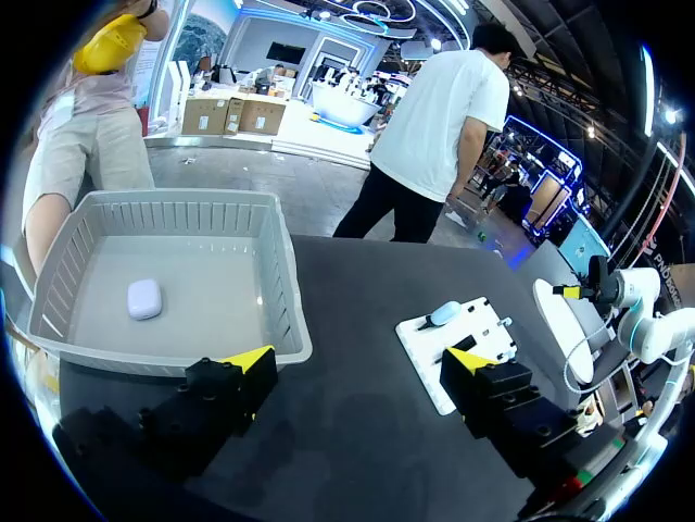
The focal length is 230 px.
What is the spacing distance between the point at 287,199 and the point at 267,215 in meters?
1.504

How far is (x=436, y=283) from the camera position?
0.447 meters

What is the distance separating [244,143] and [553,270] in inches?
121.07

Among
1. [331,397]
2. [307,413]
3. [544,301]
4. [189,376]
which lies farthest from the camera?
[544,301]

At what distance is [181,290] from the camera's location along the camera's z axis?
0.705ft

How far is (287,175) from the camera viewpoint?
1.961 m

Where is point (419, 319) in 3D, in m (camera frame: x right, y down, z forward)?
(0.098, 0.084, 0.349)

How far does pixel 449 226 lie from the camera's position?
2491 mm

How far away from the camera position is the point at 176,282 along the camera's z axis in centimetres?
21.6

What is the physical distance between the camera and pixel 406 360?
0.948 ft

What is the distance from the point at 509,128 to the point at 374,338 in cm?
691.8

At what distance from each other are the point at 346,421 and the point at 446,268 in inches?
16.42

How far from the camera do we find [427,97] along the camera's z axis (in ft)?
1.810

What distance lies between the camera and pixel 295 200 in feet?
5.645

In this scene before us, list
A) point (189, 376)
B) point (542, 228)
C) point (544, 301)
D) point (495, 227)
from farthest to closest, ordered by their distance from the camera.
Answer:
point (542, 228), point (495, 227), point (544, 301), point (189, 376)

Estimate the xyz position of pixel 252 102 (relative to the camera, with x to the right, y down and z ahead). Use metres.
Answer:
(-1.202, -1.861, 1.907)

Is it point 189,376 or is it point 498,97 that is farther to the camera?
point 498,97

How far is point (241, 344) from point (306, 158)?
2640 mm

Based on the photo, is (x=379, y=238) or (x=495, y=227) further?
(x=495, y=227)

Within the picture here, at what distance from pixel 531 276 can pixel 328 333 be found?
1526 millimetres

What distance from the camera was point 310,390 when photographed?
0.692ft

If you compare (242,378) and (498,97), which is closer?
(242,378)

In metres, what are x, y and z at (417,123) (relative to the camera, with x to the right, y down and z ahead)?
(0.187, -0.448, 0.600)
